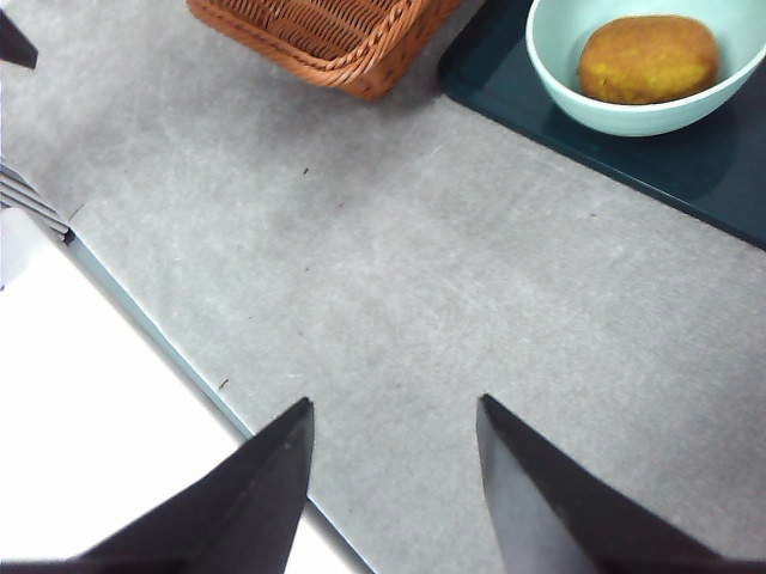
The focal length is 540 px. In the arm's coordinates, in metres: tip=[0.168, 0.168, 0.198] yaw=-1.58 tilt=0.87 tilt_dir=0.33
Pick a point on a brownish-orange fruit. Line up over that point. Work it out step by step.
Brownish-orange fruit: pixel (646, 57)
Where the gripper would land: (517, 481)
Error right in the image ≈ 0.092 m
Error up in the image ≈ 0.201 m
Image right, in the arm's axes = (cos(yaw), sin(yaw)) = (cos(-1.58), sin(-1.58)) = (-0.009, -1.000)
Image up, in the arm's axes = (-sin(yaw), cos(yaw)) = (1.000, -0.009)
Move = error right × image right + error up × image up = 0.092 × (-0.009, -1.000) + 0.201 × (1.000, -0.009) = (0.200, -0.094) m
Goal = tip + move = (0.168, 0.168) + (0.200, -0.094) = (0.368, 0.074) m
Distance to move = √(0.200² + (-0.094)²) = 0.221 m
Lined up before moving (within 0.02 m)? 0.221 ≥ 0.02, so no
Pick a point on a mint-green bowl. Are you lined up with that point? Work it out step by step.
Mint-green bowl: pixel (553, 54)
Where the gripper would land: (517, 481)
Error right in the image ≈ 0.048 m
Error up in the image ≈ 0.228 m
Image right, in the arm's axes = (cos(yaw), sin(yaw)) = (cos(-1.58), sin(-1.58)) = (-0.009, -1.000)
Image up, in the arm's axes = (-sin(yaw), cos(yaw)) = (1.000, -0.009)
Move = error right × image right + error up × image up = 0.048 × (-0.009, -1.000) + 0.228 × (1.000, -0.009) = (0.228, -0.050) m
Goal = tip + move = (0.168, 0.168) + (0.228, -0.050) = (0.396, 0.118) m
Distance to move = √(0.228² + (-0.050)²) = 0.233 m
Lined up (within 0.02 m)? 0.233 ≥ 0.02, so no
